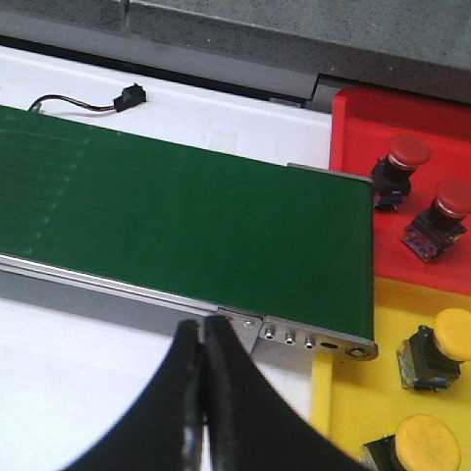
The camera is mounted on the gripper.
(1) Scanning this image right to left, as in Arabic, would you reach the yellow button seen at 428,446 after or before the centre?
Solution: before
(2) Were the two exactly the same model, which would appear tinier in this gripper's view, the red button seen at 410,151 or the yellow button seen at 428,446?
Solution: the red button
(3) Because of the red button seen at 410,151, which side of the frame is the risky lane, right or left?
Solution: right
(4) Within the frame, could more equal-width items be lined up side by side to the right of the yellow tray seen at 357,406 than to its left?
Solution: no
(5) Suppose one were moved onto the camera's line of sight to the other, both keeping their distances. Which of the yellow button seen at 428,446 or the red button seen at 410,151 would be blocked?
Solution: the red button
